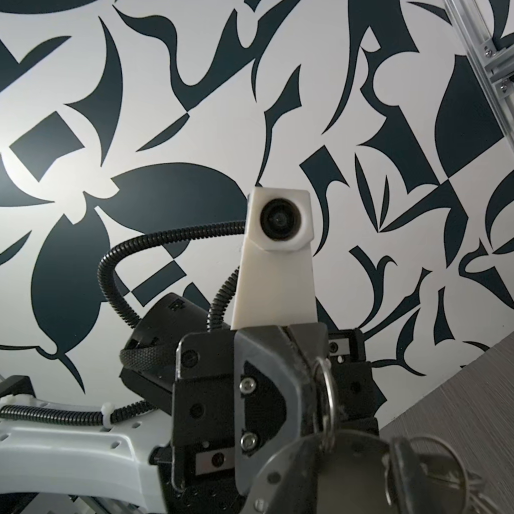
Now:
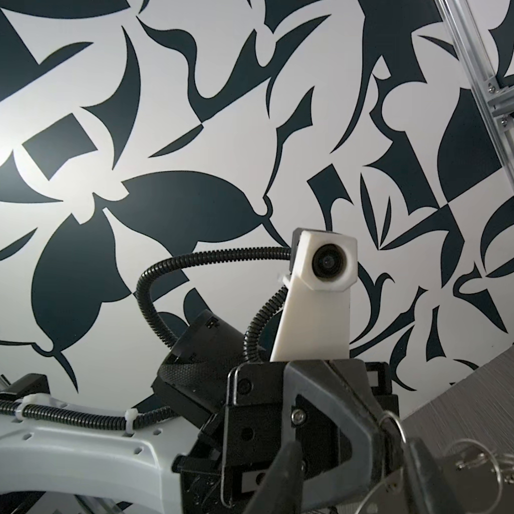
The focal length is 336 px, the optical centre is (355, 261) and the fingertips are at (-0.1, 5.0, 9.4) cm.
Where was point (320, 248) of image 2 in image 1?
[268, 203]
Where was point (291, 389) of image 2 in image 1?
[240, 357]
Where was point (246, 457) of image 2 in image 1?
[197, 436]
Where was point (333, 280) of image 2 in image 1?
[287, 239]
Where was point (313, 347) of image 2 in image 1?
[273, 315]
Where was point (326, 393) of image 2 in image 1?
[268, 353]
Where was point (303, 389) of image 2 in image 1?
[249, 354]
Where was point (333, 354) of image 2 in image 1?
[293, 320]
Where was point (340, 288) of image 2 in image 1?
[294, 247]
